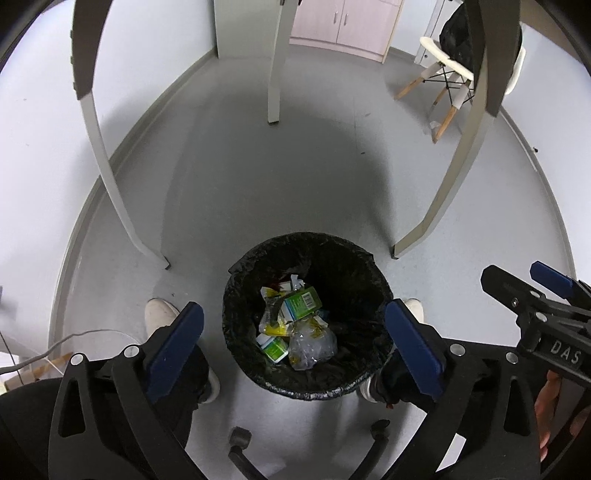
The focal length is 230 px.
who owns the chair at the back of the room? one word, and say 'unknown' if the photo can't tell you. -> unknown
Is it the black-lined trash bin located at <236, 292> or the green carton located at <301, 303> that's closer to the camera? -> the black-lined trash bin
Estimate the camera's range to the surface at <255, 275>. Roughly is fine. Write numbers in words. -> three hundred sixty-five millimetres
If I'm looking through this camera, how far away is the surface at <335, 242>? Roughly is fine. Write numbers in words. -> three hundred fifty millimetres
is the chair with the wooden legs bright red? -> no, the chair with the wooden legs is white.
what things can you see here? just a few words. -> trash bin, wrappers, table legs, chair, pink cabinet, shoes, gripper
